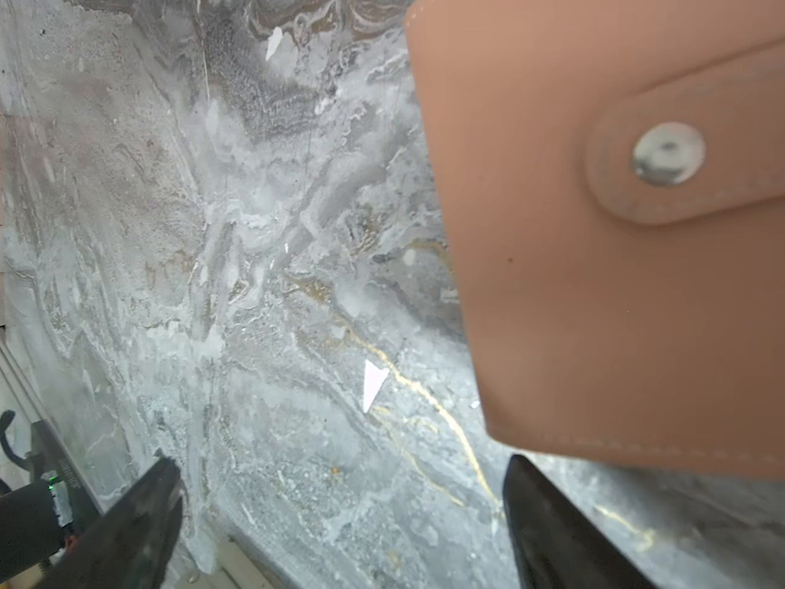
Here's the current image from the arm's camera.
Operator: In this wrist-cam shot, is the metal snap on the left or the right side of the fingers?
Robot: Right.
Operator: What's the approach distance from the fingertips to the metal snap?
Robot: Approximately 0.9 cm.
